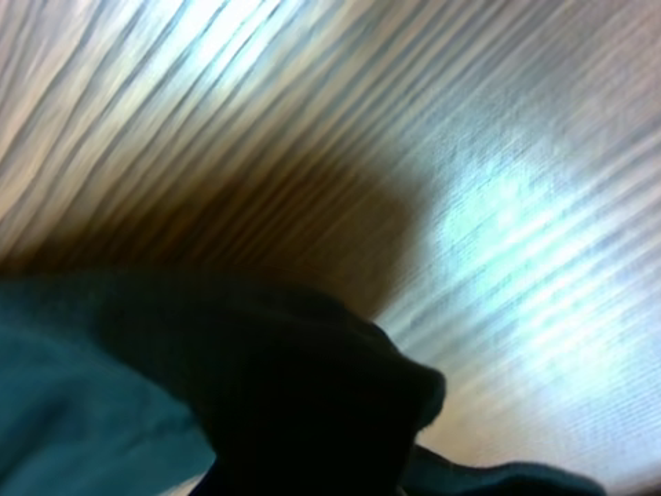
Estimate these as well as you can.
The spot at pixel (51, 21) and the spot at pixel (225, 212): how much farther off is the second one? -> ~3.6 cm
Give the depth of the spot at pixel (591, 425) relative to the camera. -> ~23.1 cm
Let me know how far beyond the spot at pixel (4, 109) the spot at pixel (25, 397) sits along the viewing direction. -> ~6.4 cm
